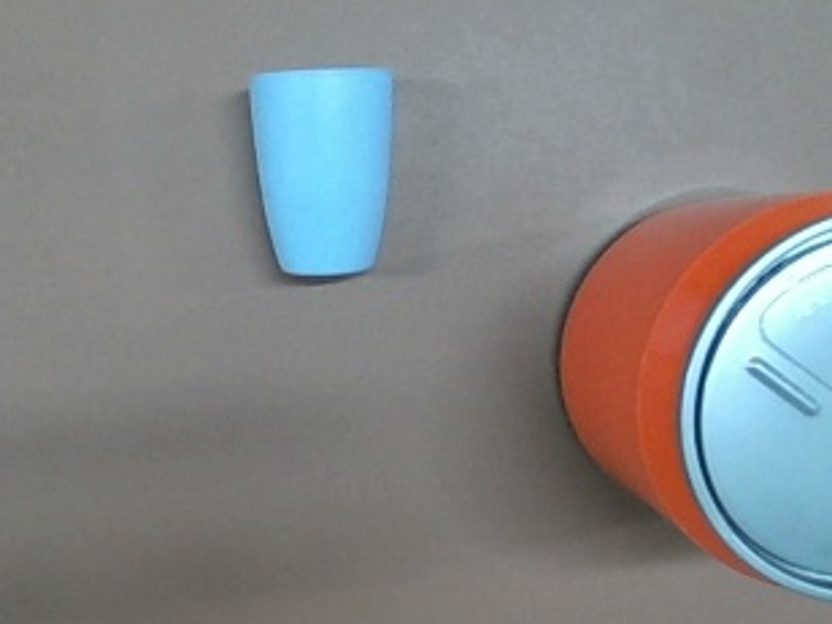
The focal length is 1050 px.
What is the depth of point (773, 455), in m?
0.420
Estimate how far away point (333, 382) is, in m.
0.632
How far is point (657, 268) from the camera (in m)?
0.494
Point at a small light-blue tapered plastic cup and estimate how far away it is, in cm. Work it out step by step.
Location: (320, 120)
Edge pixels: (321, 68), (321, 276)
Apparent size = 276 - 68 = 208 px
True size ~ 10.8 cm
Distance = focal length * true size / apparent size = 1050 * 10.8 / 208 = 54.5 cm
